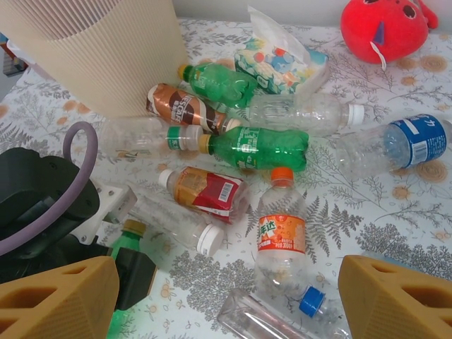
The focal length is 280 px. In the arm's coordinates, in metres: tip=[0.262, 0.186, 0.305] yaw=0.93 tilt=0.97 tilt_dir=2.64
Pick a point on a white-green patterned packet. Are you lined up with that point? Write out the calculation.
White-green patterned packet: at (282, 60)
Spot straight below the gripper: (273, 304)
Gap right in the picture ≈ 0.047 m
Gap up in the picture ≈ 0.347 m
Picture right, in the arm's axes = (cos(yaw), sin(yaw)) = (cos(0.93), sin(0.93)) = (0.598, 0.802)
Picture up, in the arm's axes = (-sin(yaw), cos(yaw)) = (-0.802, 0.598)
Move = gap right · picture right + gap up · picture up = 0.047 · (0.598, 0.802) + 0.347 · (-0.802, 0.598) = (-0.250, 0.245) m
New position = tip + move = (0.262, 0.186) + (-0.250, 0.245) = (0.012, 0.431) m
Distance to move = √((-0.250)² + 0.245²) = 0.350 m
Lined up (within 0.02 m)? 0.350 ≥ 0.02, so no
